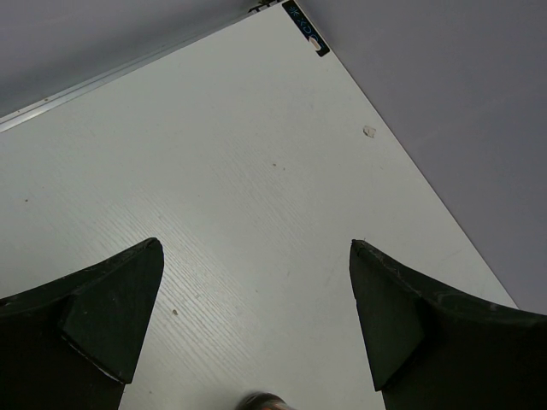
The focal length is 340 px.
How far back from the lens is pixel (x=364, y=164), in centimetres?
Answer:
56.8 cm.
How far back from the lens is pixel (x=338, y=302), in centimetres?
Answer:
47.0 cm.
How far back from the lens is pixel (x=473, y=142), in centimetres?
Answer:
54.7 cm.
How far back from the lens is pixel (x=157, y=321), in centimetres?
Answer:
35.3 cm.
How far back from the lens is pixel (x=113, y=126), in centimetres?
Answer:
38.2 cm.
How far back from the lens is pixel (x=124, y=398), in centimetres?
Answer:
32.1 cm.
